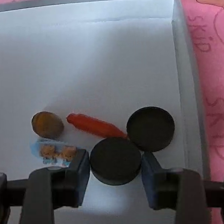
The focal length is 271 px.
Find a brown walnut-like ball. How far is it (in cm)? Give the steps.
Location: (47, 124)
Endpoints: (31, 122), (64, 127)
Apparent size = sqrt((64 - 31)**2 + (127 - 122)**2) = 33 px
Actual size ~ 2.4 cm
Depth = focal length * actual size / apparent size = 271 * 2.4 / 33 = 19.7 cm
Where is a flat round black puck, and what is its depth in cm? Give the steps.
Location: (115, 160)
Endpoints: (115, 137), (115, 185)
Apparent size = 185 - 137 = 48 px
Actual size ~ 3.1 cm
Depth = focal length * actual size / apparent size = 271 * 3.1 / 48 = 17.5 cm
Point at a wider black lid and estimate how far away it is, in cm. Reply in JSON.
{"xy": [150, 128], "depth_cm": 18.5}
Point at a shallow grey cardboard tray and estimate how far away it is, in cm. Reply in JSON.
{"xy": [191, 64], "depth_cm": 18.9}
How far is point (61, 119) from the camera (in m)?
0.204
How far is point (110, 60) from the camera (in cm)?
23.4
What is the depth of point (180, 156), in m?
0.176
